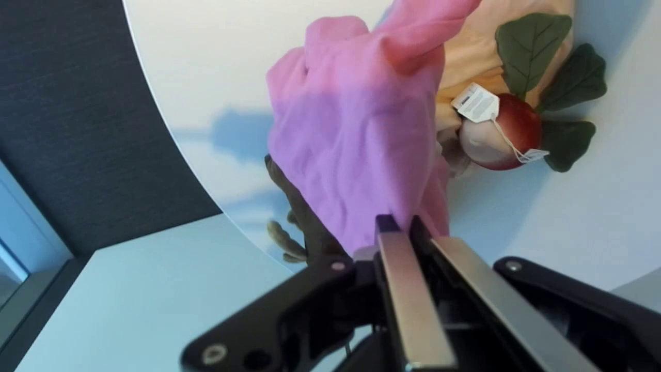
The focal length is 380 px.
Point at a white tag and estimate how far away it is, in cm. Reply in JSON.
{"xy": [476, 104], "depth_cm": 38.6}
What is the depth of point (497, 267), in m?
0.12
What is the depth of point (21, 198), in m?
1.42
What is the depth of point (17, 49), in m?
1.19
